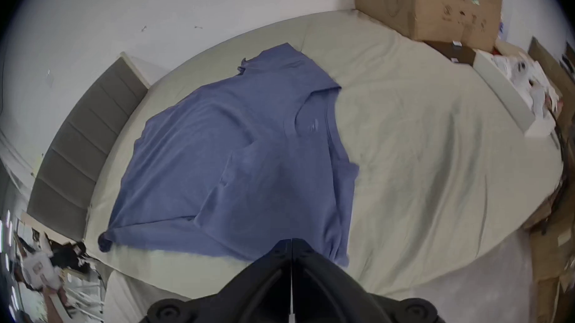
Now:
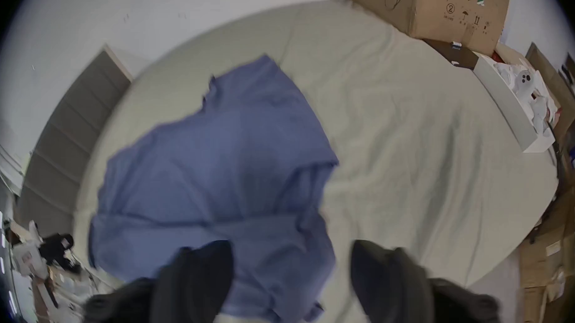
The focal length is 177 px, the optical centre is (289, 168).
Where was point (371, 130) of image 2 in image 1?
[378, 116]
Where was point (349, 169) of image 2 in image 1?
[360, 147]
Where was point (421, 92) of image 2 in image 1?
[422, 85]
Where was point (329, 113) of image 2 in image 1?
[341, 104]
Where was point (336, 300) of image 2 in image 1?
[355, 265]
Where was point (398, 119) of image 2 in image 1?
[401, 107]
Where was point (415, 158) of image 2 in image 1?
[419, 138]
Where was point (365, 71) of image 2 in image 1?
[371, 70]
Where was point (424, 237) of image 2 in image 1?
[433, 205]
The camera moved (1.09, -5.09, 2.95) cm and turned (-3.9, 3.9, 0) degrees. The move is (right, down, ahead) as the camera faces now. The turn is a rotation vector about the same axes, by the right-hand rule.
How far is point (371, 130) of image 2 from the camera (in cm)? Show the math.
Same point in image 1: (378, 116)
Lens distortion: too large to triangulate
Estimated depth ≈ 25.1 cm
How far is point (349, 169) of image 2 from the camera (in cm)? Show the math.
Same point in image 1: (360, 147)
Lens distortion: small
With the camera's turn undone = (360, 147) rotated by (3.9, -3.9, 0) degrees = (347, 135)
Disparity in y = 135 - 169 = -34 px
Pixels from centre = 135 - 168 = -33 px
Depth = (focal length · move down - pixels from centre · move ahead) / disparity = (177 · (-5.09) - (-33) · 2.95) / (-34) = (-900.93 - (-97.35)) / (-34) = -803.58 / (-34) = 23.6 cm
